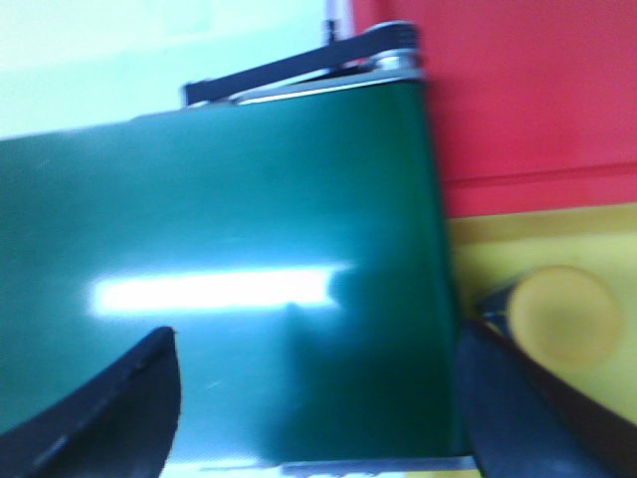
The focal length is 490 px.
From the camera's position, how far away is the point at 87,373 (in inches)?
8.02

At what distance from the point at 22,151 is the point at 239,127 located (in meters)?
0.098

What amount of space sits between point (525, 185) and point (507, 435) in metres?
0.166

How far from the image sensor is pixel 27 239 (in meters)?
0.214

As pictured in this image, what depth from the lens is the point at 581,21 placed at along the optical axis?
271 mm

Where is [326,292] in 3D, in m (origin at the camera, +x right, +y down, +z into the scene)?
(0.005, 0.026, 0.197)

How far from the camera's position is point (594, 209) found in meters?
0.230

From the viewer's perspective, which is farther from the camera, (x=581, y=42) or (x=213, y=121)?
(x=581, y=42)

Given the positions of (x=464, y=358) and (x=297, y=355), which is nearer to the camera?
(x=464, y=358)

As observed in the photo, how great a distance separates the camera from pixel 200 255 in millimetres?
204

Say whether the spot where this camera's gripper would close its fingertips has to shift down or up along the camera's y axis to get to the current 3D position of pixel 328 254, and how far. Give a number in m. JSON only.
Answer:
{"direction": "up", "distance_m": 0.021}

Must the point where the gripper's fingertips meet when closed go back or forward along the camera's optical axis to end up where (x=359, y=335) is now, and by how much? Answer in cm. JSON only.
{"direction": "forward", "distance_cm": 7.7}

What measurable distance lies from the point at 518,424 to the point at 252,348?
12.7 centimetres

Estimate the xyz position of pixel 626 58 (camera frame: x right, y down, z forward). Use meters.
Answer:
(0.168, -0.091, 0.266)

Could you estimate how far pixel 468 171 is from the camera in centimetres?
26.4

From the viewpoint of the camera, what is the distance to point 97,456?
0.247ft

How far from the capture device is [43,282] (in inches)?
8.29

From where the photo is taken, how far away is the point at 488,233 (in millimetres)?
249

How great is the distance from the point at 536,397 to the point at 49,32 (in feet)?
1.132

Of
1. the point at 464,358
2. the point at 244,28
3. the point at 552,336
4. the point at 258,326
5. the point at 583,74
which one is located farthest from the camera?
the point at 244,28

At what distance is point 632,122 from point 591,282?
5.05 inches

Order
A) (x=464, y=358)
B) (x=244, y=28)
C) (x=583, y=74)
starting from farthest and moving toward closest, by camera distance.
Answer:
(x=244, y=28), (x=583, y=74), (x=464, y=358)

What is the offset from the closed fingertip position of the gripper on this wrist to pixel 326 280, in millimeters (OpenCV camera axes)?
(2, -11, 81)

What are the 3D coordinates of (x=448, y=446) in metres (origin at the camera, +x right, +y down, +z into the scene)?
(0.050, 0.082, 0.185)

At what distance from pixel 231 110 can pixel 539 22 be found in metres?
0.184

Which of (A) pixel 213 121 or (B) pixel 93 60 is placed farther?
(B) pixel 93 60

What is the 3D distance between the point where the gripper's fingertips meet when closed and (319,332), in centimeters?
7.9
